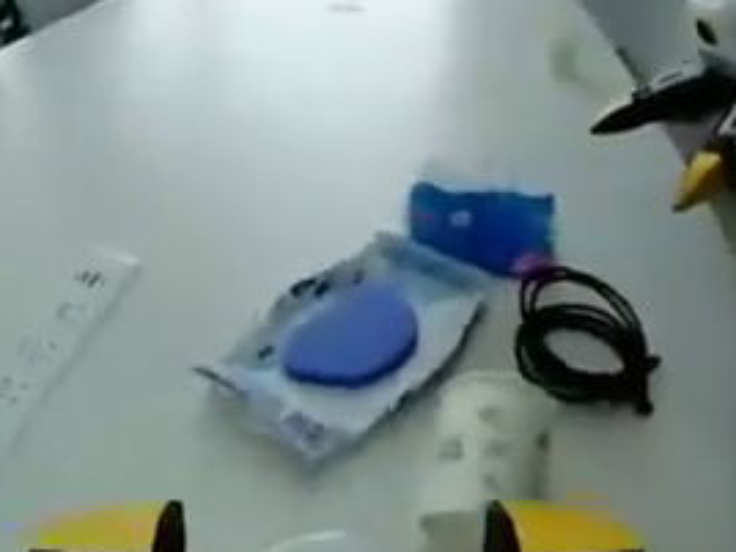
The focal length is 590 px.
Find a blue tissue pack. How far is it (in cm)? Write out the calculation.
Location: (481, 221)
Opposite edges: (408, 223), (552, 238)
Size in pixels = √((552 - 408)² + (238 - 223)²) = 145 px
True size ≈ 13.0 cm
Distance = focal length · true size / size in pixels = 590 · 13.0 / 145 = 52.9 cm
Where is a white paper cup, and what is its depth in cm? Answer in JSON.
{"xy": [481, 443], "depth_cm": 29.1}
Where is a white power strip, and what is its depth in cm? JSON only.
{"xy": [17, 388], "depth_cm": 36.8}
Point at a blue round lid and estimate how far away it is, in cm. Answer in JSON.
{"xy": [344, 344], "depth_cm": 39.9}
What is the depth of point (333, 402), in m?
0.36
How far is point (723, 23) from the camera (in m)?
0.36
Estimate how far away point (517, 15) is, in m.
1.16
